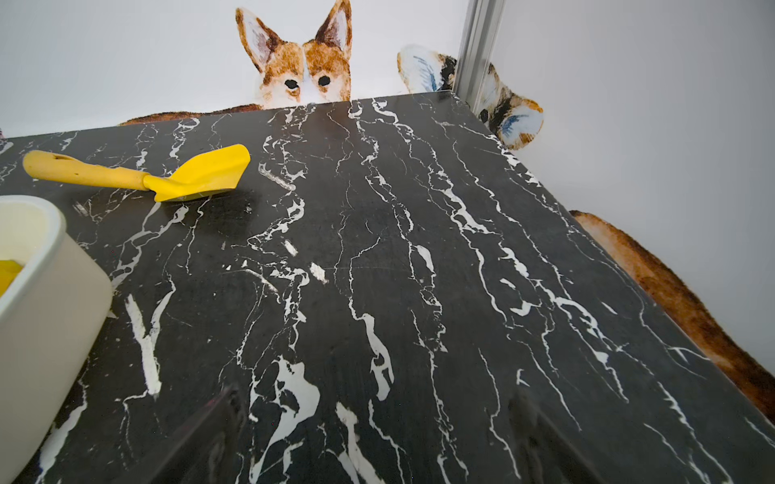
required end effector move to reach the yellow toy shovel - 6 inches to the left, then 1 inch up, then 8 inches forward
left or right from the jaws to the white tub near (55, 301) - Left
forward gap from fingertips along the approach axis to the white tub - 2 inches
